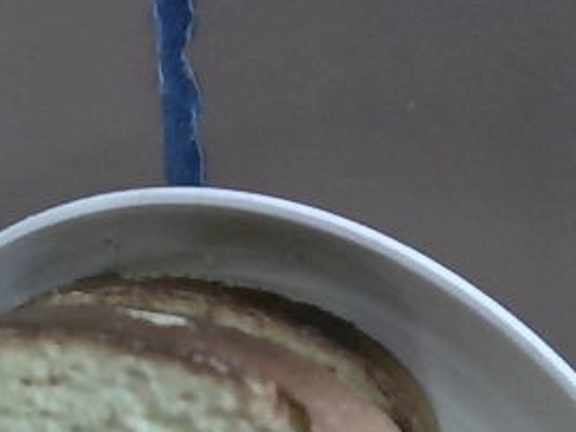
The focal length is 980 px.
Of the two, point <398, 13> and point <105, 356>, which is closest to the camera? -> point <105, 356>
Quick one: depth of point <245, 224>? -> 191mm
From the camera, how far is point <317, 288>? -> 200mm
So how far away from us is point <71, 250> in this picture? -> 199mm
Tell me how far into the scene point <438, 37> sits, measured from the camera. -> 191mm
